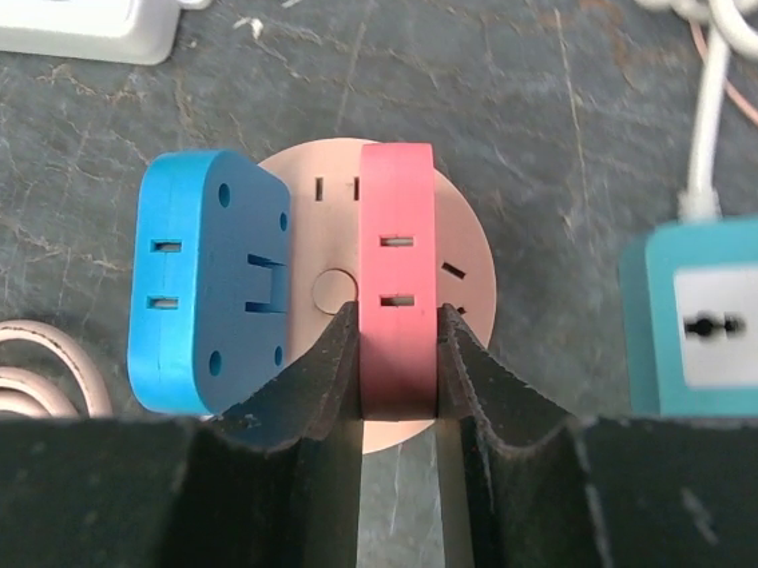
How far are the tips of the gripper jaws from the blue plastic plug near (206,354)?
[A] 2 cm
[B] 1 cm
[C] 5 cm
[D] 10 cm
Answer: [C]
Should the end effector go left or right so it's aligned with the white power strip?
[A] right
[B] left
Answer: [B]
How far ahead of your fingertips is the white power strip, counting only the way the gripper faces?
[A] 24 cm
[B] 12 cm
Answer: [B]
